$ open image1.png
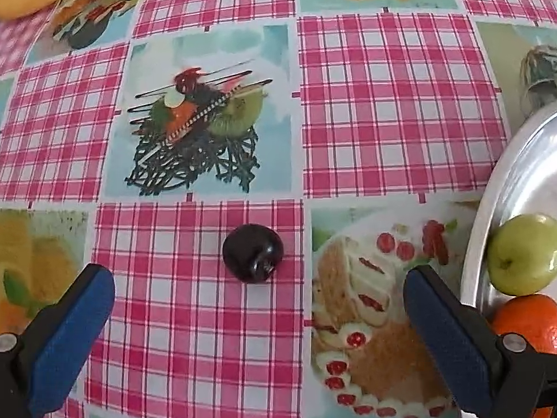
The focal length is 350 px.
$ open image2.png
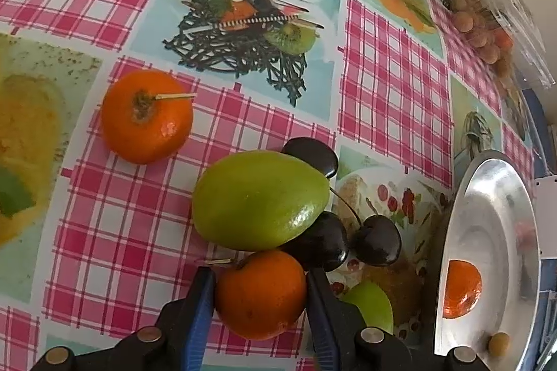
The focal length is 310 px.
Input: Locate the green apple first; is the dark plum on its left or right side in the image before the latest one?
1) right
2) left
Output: 2) left
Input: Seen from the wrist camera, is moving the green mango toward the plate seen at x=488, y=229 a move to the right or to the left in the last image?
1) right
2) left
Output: 1) right
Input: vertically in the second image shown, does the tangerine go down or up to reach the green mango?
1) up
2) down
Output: 1) up
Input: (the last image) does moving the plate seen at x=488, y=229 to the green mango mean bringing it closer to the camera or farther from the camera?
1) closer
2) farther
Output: 1) closer
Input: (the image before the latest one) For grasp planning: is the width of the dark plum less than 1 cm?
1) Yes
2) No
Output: 2) No
